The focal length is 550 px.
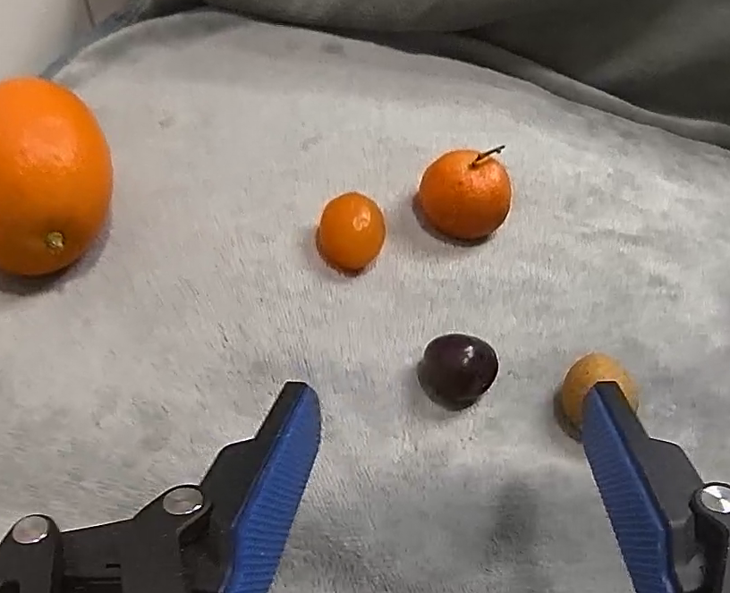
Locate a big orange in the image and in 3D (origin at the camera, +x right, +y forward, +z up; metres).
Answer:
(29, 174), at (-0.106, 0.145, 0.034)

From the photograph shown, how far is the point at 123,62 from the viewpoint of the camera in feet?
0.840

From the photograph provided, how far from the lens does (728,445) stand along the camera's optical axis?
0.168 meters

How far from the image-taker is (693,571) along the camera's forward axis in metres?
0.061

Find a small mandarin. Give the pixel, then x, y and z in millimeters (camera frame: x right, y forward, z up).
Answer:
[351,231], at (-5, 191, 23)

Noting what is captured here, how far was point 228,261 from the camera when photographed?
19.2 centimetres

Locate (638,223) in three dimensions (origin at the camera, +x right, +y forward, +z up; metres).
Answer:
(0.133, 0.245, 0.035)

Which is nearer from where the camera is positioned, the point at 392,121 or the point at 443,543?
the point at 443,543

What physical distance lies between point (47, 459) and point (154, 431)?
3.4 cm

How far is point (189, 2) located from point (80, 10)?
6.9cm

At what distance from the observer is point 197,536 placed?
0.260 ft

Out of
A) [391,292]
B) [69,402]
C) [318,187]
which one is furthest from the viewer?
[318,187]

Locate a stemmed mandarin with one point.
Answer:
(464, 194)

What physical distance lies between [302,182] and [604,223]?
0.140 meters

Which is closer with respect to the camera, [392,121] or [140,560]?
[140,560]

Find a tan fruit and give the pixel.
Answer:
(588,376)

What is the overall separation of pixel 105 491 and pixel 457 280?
0.142 meters

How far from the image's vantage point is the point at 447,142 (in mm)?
258

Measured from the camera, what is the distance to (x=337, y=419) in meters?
0.160

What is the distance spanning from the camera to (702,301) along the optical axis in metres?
0.218

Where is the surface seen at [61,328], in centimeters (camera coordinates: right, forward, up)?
(-10.1, 16.2, -1.2)
